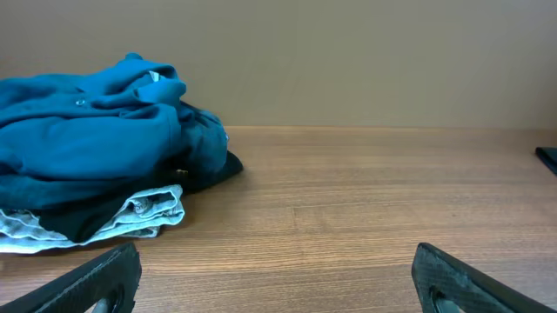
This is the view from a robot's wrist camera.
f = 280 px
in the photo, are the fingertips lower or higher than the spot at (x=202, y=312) higher
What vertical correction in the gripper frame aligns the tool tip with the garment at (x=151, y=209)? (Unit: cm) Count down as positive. 11.8
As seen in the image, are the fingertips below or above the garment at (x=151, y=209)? below
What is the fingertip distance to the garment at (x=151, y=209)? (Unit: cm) 26.0
